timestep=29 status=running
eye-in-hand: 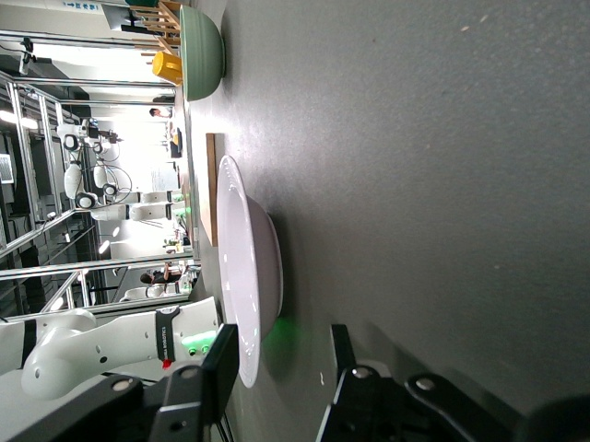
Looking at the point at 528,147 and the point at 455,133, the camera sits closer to the point at 528,147.
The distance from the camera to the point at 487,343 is 10.7 cm.
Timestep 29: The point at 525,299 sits 9.4 cm from the camera.
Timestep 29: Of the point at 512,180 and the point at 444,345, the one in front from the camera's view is the point at 512,180.
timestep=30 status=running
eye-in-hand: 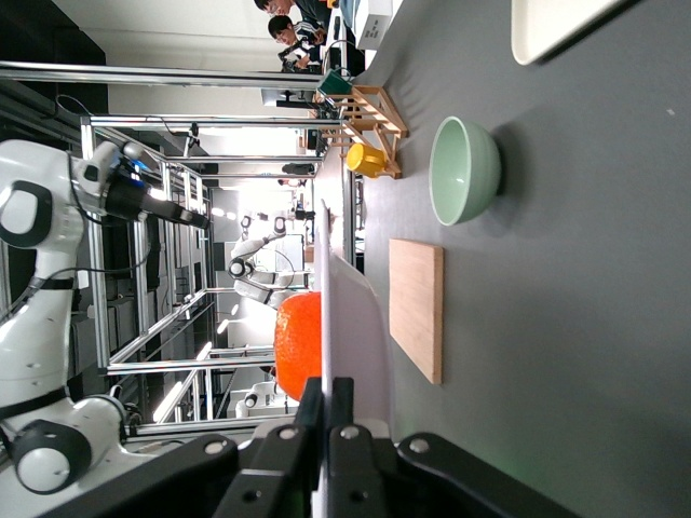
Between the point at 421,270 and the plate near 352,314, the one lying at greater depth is the point at 421,270.
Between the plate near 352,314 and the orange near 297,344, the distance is 4.5 cm.
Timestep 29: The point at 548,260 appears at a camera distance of 8.8 cm.
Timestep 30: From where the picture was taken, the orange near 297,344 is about 22.1 cm away.
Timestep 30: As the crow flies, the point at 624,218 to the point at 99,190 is 73.9 cm.
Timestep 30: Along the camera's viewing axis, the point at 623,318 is 31.8 cm out.
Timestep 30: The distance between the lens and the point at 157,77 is 131.1 cm.
